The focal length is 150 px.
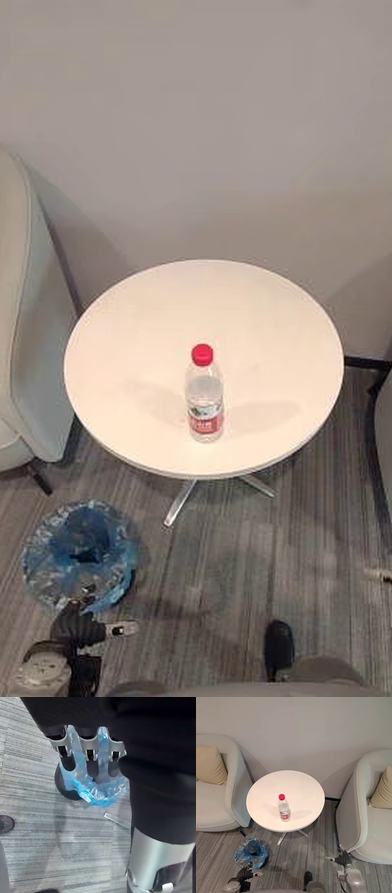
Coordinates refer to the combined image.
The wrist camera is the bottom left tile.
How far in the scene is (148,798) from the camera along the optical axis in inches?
2.59

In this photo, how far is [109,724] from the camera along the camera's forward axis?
0.217 ft

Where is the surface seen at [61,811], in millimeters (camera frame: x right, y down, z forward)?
(-143, 67, 610)

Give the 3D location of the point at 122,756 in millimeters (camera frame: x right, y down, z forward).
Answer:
(12, -19, 72)

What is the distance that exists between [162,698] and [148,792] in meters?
0.04

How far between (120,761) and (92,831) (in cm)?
60.9

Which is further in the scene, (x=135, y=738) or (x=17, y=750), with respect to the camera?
(x=17, y=750)

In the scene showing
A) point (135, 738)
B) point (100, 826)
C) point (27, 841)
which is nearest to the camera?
point (135, 738)

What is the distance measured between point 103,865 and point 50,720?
0.68 metres

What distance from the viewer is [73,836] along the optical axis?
0.62 meters

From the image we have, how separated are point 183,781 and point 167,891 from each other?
0.250 feet

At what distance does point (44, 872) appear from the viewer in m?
0.57

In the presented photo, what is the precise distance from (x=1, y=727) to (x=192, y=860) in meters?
1.19

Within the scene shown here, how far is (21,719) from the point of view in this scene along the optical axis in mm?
584

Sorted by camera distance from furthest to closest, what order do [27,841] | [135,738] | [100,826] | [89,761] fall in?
[100,826], [27,841], [89,761], [135,738]

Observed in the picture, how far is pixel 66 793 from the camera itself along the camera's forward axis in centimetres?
60.2

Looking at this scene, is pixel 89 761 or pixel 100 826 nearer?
pixel 89 761

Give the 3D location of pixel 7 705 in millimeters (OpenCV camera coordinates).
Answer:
(-317, -316, 571)

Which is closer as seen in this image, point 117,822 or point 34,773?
point 34,773

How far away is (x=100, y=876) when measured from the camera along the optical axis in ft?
2.13

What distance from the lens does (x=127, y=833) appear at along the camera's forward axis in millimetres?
727

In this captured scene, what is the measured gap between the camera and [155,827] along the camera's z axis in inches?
2.77

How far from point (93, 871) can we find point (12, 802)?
16.26 inches
